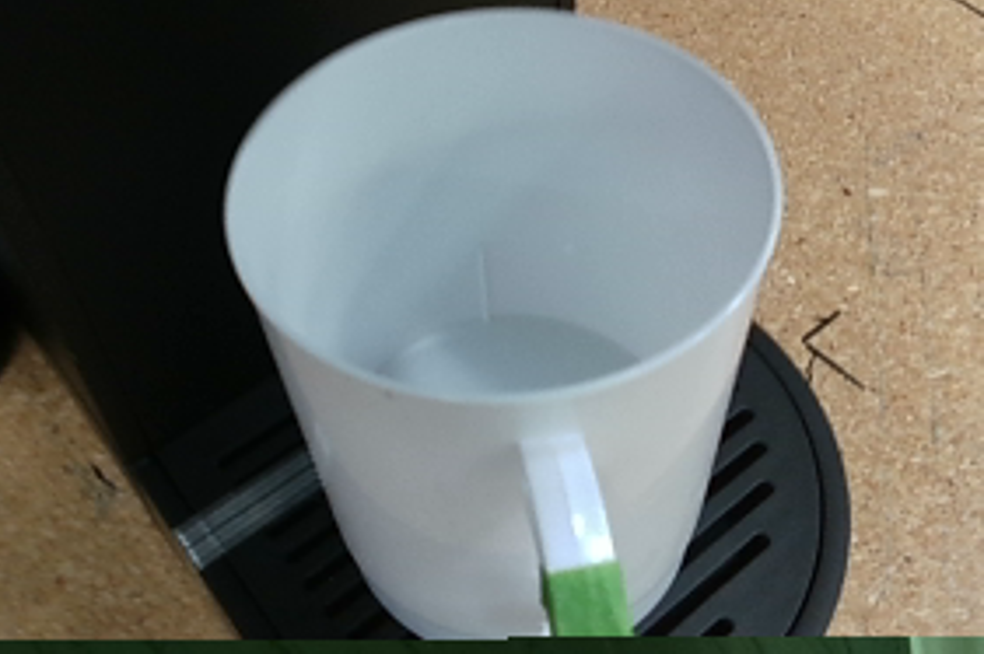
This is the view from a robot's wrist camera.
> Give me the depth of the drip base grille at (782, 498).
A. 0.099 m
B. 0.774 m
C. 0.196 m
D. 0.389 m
C
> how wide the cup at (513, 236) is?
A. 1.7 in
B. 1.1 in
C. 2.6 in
C
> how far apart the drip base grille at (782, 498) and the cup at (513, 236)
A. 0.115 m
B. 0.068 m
B
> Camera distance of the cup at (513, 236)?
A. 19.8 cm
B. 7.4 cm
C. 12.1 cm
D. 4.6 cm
A
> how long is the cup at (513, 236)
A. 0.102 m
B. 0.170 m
A
